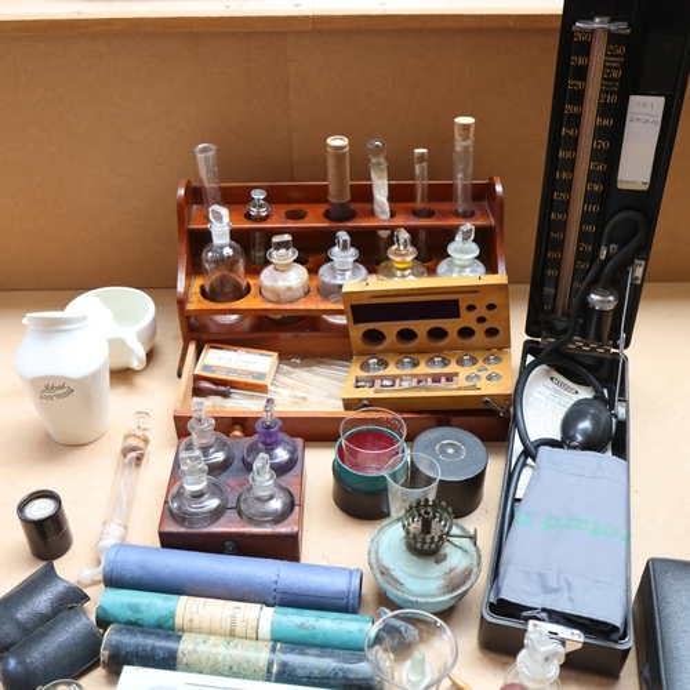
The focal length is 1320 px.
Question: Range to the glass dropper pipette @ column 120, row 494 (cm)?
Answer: 118.1 centimeters

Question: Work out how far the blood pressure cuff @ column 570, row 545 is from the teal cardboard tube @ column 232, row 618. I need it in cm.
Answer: 27.5 centimeters

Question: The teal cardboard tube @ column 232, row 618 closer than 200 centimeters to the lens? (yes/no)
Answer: yes

